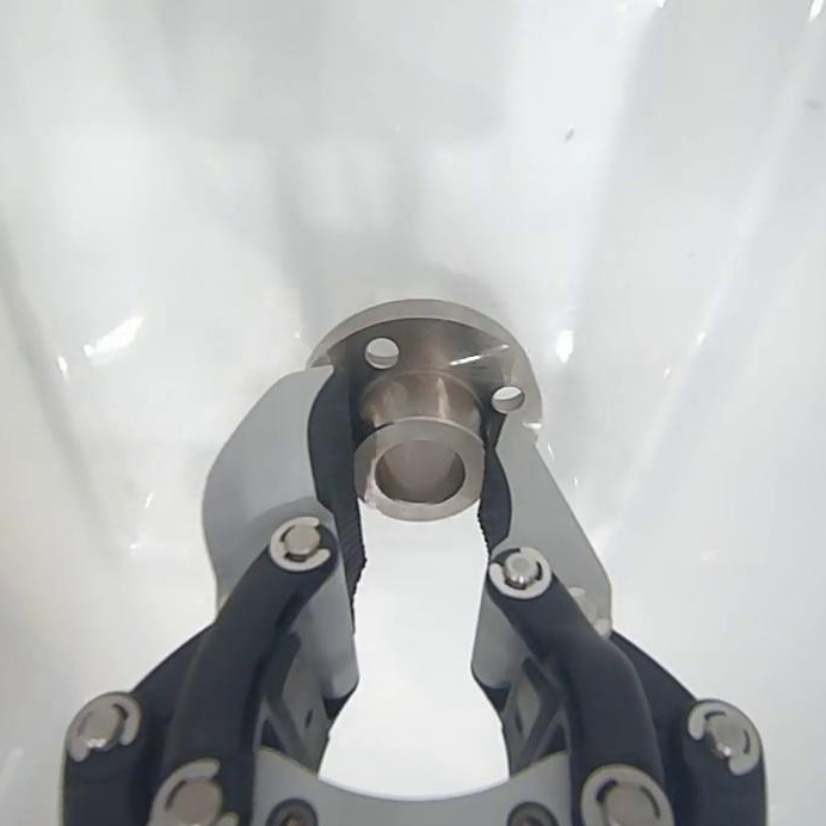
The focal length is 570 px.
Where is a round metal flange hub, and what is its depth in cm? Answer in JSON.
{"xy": [436, 371], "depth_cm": 13.0}
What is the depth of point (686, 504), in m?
0.20
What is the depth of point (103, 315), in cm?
14.1
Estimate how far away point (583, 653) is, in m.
0.08
